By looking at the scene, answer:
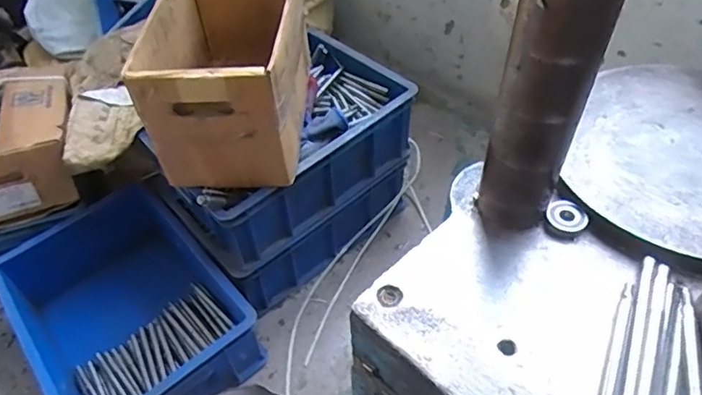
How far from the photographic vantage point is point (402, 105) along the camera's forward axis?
893 mm

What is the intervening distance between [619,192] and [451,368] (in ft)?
0.759

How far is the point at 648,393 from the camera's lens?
15.90 inches

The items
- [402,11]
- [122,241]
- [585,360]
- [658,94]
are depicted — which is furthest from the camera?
[402,11]

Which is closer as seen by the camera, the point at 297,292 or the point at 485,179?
the point at 485,179

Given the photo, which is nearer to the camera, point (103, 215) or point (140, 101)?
point (140, 101)

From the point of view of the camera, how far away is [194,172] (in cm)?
77.5

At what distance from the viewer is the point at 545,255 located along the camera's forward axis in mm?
500

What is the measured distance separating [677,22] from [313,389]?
825 millimetres

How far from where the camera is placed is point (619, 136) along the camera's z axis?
1.839ft

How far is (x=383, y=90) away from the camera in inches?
38.44

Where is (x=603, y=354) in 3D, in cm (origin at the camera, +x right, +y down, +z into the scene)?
(19.3, 12.1, 43.0)

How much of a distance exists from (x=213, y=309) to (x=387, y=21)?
32.64 inches

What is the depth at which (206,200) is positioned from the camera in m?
0.722

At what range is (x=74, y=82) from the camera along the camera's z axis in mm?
984

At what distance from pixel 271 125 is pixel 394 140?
1.049ft

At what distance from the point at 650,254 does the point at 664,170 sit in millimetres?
96

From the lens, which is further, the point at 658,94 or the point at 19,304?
the point at 19,304

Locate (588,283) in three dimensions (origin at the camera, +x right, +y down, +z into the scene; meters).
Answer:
(0.201, 0.073, 0.476)

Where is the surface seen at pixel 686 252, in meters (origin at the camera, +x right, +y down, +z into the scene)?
(0.279, 0.046, 0.473)

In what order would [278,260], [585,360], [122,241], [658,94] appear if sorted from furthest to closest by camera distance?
1. [122,241]
2. [278,260]
3. [658,94]
4. [585,360]

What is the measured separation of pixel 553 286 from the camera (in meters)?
0.478

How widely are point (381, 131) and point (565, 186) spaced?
0.415 meters
